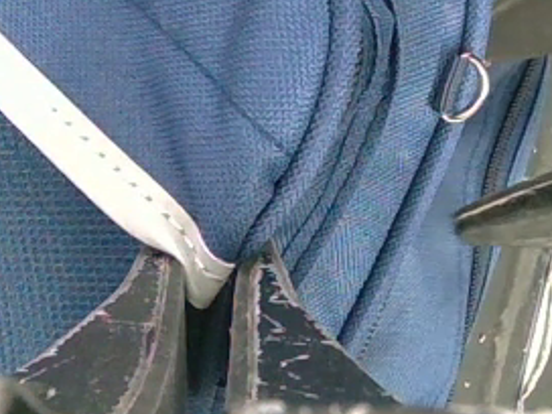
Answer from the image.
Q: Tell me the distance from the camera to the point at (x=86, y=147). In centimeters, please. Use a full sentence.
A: The estimated depth of the point at (x=86, y=147) from the camera is 12.0 cm.
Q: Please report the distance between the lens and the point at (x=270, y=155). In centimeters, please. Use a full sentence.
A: The point at (x=270, y=155) appears at a camera distance of 12.1 cm.
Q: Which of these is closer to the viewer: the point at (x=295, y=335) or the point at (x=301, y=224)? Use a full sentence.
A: Weighing the point at (x=295, y=335) against the point at (x=301, y=224) for camera distance, the nearer is the point at (x=295, y=335).
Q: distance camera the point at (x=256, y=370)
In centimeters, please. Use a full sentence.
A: Relative to the camera, the point at (x=256, y=370) sits at a depth of 8.3 cm.
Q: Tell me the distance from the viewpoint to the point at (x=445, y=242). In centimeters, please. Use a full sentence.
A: The distance between the lens and the point at (x=445, y=242) is 20.1 cm.
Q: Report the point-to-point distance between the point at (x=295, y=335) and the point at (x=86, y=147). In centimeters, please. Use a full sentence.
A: The direct distance between the point at (x=295, y=335) and the point at (x=86, y=147) works out to 4.7 cm.
